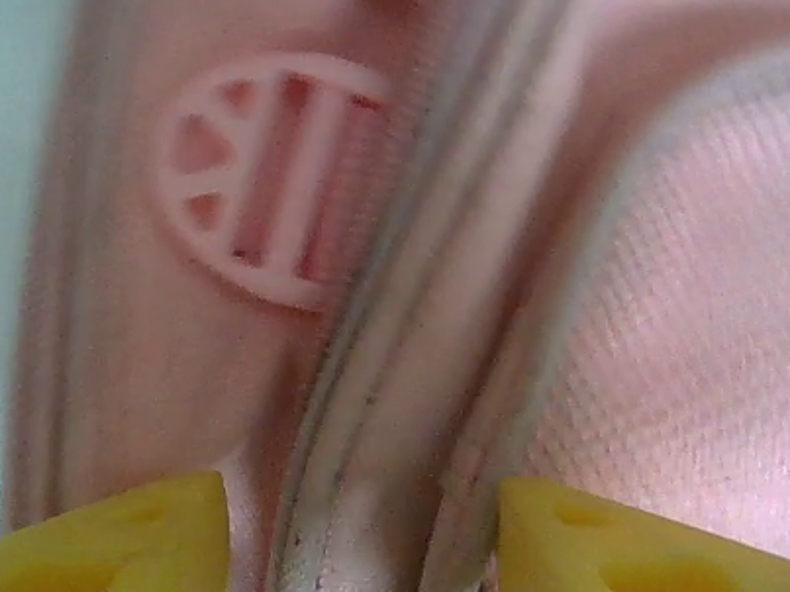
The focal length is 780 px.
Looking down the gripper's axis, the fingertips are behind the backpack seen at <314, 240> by 2.3 cm.
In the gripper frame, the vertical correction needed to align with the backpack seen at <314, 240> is 2.5 cm up.
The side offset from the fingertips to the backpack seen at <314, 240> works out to 0.5 cm left.
